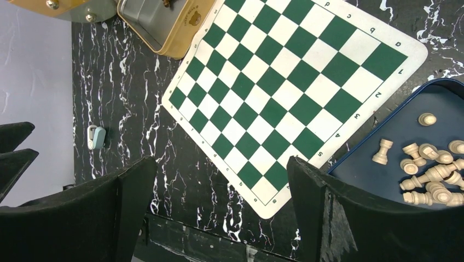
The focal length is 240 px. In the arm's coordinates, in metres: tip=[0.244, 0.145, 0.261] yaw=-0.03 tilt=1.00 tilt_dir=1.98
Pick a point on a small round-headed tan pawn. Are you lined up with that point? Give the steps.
Small round-headed tan pawn: pixel (427, 119)
Spot straight below the gripper: (315, 143)
Error right in the picture ≈ 0.129 m
Error up in the picture ≈ 0.031 m
Picture right, in the arm's axes = (cos(yaw), sin(yaw)) = (cos(-0.03), sin(-0.03)) = (1.000, -0.030)
Picture up, in the arm's axes = (-sin(yaw), cos(yaw)) = (0.030, 1.000)
Move = error right · picture right + error up · picture up = 0.129 · (1.000, -0.030) + 0.031 · (0.030, 1.000) = (0.130, 0.027) m
New position = tip + move = (0.244, 0.145) + (0.130, 0.027) = (0.374, 0.172) m
Distance to move = √(0.130² + 0.027²) = 0.133 m
Lined up (within 0.02 m)? 0.133 ≥ 0.02, so no
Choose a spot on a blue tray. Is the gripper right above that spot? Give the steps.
Blue tray: pixel (437, 98)
Spot straight below the gripper: (315, 143)
Error right in the picture ≈ 0.141 m
Error up in the picture ≈ 0.056 m
Picture right, in the arm's axes = (cos(yaw), sin(yaw)) = (cos(-0.03), sin(-0.03)) = (1.000, -0.030)
Picture up, in the arm's axes = (-sin(yaw), cos(yaw)) = (0.030, 1.000)
Move = error right · picture right + error up · picture up = 0.141 · (1.000, -0.030) + 0.056 · (0.030, 1.000) = (0.143, 0.052) m
New position = tip + move = (0.244, 0.145) + (0.143, 0.052) = (0.387, 0.197) m
Distance to move = √(0.143² + 0.052²) = 0.152 m
Lined up (within 0.02 m)? 0.152 ≥ 0.02, so no
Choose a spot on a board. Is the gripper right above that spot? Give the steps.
Board: pixel (295, 65)
Spot straight below the gripper: (315, 143)
Error right in the picture ≈ -0.029 m
Error up in the picture ≈ 0.120 m
Picture right, in the arm's axes = (cos(yaw), sin(yaw)) = (cos(-0.03), sin(-0.03)) = (1.000, -0.030)
Picture up, in the arm's axes = (-sin(yaw), cos(yaw)) = (0.030, 1.000)
Move = error right · picture right + error up · picture up = -0.029 · (1.000, -0.030) + 0.120 · (0.030, 1.000) = (-0.025, 0.121) m
New position = tip + move = (0.244, 0.145) + (-0.025, 0.121) = (0.219, 0.266) m
Distance to move = √((-0.025)² + 0.121²) = 0.124 m
Lined up (within 0.02 m)? 0.124 ≥ 0.02, so no
